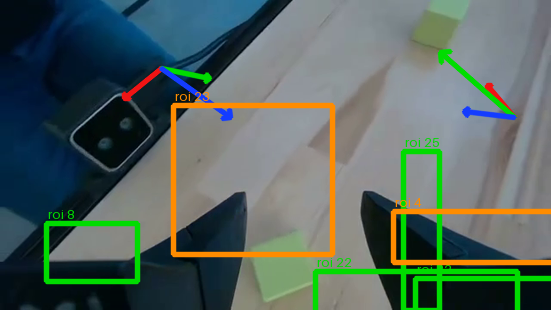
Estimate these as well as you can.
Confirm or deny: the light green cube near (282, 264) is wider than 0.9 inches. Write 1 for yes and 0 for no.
1

